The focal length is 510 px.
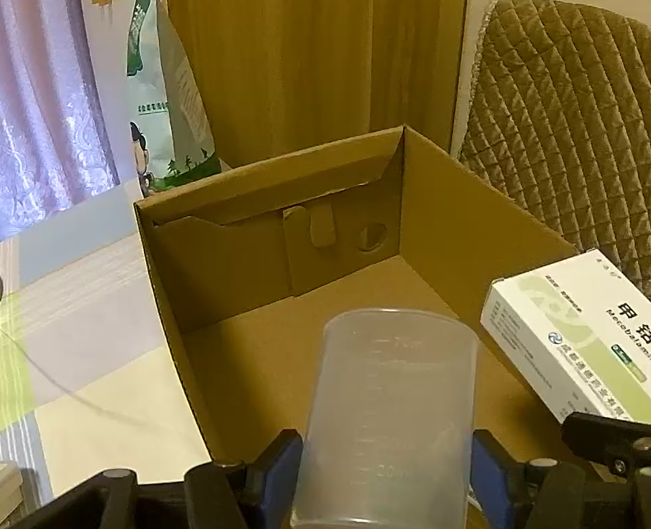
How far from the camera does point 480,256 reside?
1.114 feet

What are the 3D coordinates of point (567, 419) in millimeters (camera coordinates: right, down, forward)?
(87, 55, 163)

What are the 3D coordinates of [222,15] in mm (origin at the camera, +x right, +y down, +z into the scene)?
(-133, -308, 565)

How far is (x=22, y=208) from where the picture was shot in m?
1.274

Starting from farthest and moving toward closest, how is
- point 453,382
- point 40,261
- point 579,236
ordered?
point 579,236
point 40,261
point 453,382

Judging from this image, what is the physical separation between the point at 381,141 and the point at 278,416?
212 millimetres

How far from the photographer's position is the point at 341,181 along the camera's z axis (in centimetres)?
37.4

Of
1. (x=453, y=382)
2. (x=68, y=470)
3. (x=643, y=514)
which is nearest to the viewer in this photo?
(x=643, y=514)

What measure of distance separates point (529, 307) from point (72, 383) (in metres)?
0.344

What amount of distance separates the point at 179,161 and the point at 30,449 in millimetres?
269

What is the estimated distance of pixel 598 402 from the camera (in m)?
0.159

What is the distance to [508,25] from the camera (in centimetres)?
64.4

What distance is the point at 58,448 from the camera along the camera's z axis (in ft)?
1.047

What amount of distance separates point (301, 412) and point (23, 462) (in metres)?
0.219

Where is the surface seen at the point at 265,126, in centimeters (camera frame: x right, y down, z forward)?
(-8.7, -19.4, 69.2)

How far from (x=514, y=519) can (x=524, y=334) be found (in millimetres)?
109

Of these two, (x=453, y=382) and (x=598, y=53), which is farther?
(x=598, y=53)

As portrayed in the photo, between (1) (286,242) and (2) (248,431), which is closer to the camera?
(2) (248,431)

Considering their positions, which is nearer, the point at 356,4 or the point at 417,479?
the point at 417,479

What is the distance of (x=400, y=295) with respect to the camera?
0.418 meters

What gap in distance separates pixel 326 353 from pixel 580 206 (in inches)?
23.85

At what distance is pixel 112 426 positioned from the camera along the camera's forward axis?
334 millimetres

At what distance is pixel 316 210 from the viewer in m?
0.380
